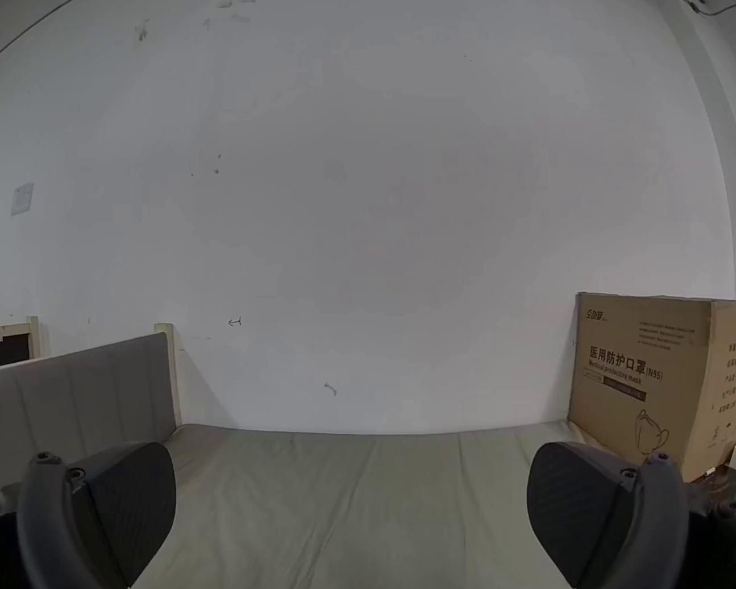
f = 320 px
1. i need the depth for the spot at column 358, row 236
Depth: 1063 mm.
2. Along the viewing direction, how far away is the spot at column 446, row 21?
The depth is 1042 mm.
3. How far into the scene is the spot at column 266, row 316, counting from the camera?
1063 mm, roughly.
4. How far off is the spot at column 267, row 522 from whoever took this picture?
The spot at column 267, row 522 sits about 564 mm away.
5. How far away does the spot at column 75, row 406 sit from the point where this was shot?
About 526 mm.
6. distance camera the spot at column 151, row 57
Somewhere near 998 mm.
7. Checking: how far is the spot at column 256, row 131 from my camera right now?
Looks like 1043 mm.
